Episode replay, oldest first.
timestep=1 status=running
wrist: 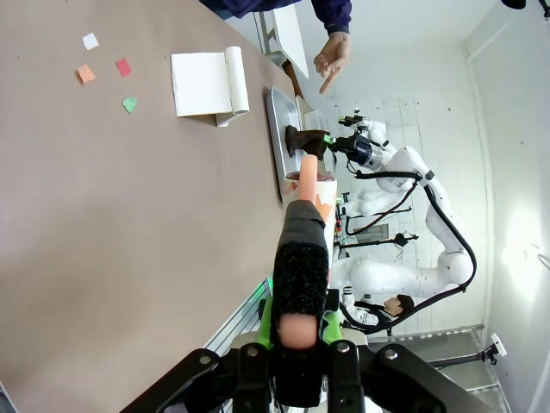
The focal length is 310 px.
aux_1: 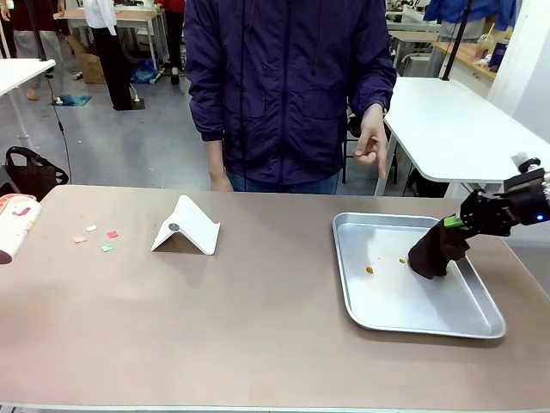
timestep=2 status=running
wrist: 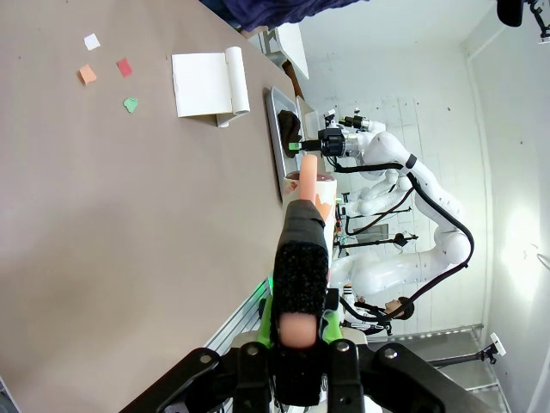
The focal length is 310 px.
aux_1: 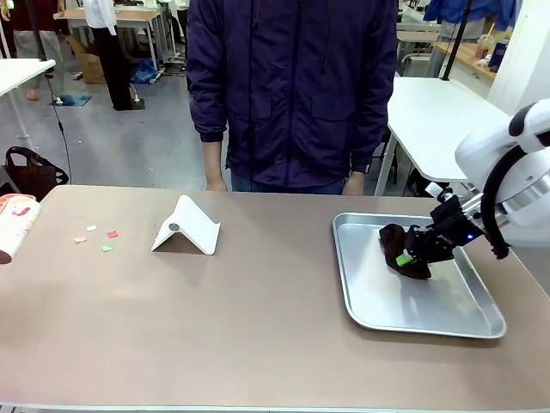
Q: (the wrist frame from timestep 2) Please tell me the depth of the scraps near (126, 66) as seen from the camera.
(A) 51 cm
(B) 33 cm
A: (B) 33 cm
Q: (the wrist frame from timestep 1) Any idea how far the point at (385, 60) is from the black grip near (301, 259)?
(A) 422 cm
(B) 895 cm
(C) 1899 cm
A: (A) 422 cm
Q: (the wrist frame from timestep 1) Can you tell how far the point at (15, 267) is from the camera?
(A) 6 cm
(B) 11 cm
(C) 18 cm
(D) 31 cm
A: (C) 18 cm
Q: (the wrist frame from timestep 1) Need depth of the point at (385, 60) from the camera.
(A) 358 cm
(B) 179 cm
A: (A) 358 cm
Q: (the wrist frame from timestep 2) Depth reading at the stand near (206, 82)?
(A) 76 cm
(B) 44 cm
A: (B) 44 cm
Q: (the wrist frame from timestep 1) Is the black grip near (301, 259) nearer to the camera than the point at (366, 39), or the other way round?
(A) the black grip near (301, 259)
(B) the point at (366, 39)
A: (A) the black grip near (301, 259)
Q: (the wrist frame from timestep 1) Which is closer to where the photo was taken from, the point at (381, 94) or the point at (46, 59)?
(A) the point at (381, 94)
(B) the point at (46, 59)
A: (B) the point at (46, 59)
